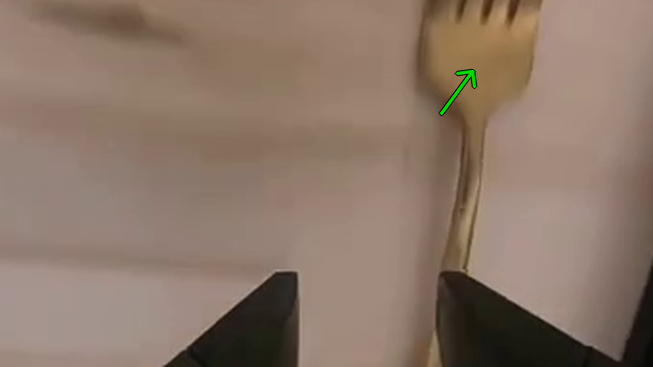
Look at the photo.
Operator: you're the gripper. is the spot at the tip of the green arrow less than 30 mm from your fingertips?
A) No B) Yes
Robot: A)
